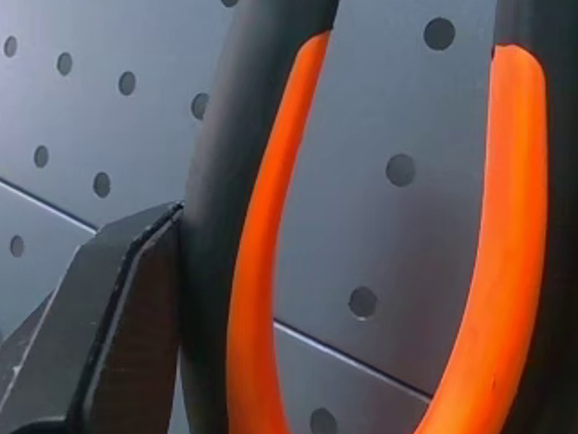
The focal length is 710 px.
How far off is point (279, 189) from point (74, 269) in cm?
2.6

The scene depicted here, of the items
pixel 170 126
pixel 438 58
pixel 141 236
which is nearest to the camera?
pixel 141 236

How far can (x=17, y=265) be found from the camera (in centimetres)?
18.3

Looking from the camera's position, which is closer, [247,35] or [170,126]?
[247,35]

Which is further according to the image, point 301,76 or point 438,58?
point 438,58

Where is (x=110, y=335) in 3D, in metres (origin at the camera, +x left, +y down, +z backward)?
(0.017, 0.011, -0.071)

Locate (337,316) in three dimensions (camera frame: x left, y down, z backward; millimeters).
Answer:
(-9, 18, -133)

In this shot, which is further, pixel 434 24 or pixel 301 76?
pixel 434 24

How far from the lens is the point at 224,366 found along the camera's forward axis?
90 millimetres

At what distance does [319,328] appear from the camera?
0.442ft

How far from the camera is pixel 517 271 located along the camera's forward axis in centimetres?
8.7

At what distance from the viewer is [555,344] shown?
0.299 ft

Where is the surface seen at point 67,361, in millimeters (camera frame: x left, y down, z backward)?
(20, 13, -68)

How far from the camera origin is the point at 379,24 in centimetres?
12.9

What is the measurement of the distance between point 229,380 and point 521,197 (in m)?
0.04

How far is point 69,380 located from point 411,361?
0.07 m

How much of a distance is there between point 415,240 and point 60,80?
0.334 feet

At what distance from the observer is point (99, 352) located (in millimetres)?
69

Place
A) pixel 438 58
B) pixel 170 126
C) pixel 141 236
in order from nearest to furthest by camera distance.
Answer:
pixel 141 236, pixel 438 58, pixel 170 126

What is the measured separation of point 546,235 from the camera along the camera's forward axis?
3.49 inches

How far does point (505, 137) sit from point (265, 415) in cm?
4.6

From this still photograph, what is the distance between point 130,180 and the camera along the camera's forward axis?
0.529 feet
